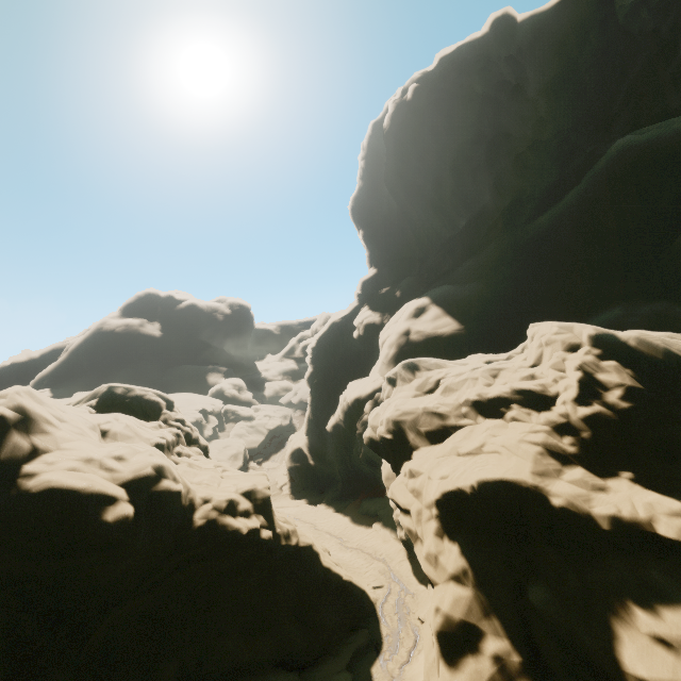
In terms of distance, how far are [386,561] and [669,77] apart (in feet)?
149

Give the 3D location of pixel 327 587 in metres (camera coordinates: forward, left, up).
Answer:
(14.52, 0.57, -10.55)

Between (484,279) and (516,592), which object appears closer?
(516,592)

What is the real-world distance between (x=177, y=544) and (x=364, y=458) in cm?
1948

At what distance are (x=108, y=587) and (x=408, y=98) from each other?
1678 inches

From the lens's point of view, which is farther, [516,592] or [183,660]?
[183,660]

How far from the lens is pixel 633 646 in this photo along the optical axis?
727 cm

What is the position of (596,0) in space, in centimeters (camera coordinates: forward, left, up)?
(3133, -2355, 3128)

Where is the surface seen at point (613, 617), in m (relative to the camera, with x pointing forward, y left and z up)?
(7.75, -6.21, -6.31)

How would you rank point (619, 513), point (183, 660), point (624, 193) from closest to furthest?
point (619, 513) < point (183, 660) < point (624, 193)

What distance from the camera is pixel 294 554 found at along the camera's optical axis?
14.1 meters

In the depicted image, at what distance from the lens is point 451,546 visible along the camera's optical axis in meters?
10.2

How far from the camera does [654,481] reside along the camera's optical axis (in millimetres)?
9445

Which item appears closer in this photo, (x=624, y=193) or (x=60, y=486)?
(x=60, y=486)

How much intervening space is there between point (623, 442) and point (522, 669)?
266 inches

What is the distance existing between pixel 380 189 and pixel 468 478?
3803 cm

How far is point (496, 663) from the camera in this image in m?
8.13

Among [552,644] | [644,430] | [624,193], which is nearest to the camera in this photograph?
[552,644]

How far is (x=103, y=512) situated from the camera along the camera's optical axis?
8.28 meters

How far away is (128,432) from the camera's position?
12.9 meters

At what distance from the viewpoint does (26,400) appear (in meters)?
9.38

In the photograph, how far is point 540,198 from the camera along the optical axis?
106ft

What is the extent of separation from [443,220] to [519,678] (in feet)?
125
